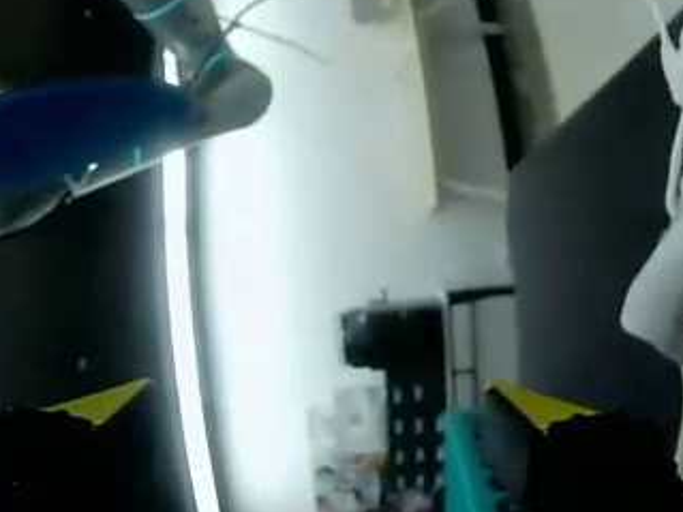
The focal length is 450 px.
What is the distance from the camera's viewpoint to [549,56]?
220.2cm

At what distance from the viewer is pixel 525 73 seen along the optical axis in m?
2.66

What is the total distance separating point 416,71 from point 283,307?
184.5 cm

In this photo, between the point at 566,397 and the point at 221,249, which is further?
the point at 221,249

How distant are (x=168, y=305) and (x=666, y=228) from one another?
9.560ft

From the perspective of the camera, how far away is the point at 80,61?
9.348 feet

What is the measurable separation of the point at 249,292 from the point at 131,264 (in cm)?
90.3

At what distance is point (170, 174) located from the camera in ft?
9.59

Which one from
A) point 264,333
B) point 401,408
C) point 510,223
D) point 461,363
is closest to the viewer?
point 510,223

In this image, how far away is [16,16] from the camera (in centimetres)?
210.6

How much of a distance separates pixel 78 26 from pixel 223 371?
2957 mm

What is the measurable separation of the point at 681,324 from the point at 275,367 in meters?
3.28

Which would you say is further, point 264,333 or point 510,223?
point 264,333

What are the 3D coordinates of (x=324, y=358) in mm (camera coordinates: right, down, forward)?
(-118, 735, 3174)

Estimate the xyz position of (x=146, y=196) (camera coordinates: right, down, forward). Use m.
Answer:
(-1.418, -0.421, 3.062)

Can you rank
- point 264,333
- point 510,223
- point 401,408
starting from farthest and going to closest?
point 264,333 > point 401,408 > point 510,223

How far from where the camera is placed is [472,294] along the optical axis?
296.3cm

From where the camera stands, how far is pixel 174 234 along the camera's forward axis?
2.94 meters

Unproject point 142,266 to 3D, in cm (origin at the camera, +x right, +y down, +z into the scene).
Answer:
(-144.0, 9.6, 306.4)

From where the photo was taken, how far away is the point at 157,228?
9.330ft

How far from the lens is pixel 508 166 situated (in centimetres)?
298.6

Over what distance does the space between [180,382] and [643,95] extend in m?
3.08
